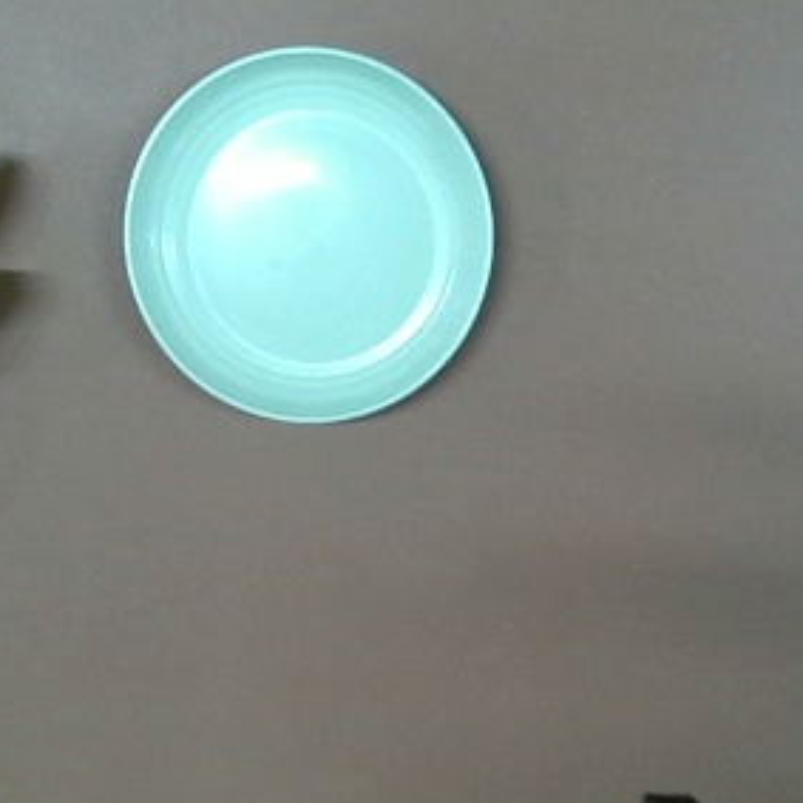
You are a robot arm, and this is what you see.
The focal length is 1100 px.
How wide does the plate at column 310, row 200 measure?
Approx. 19.6 cm.
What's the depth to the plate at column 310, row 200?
Approx. 60.3 cm.
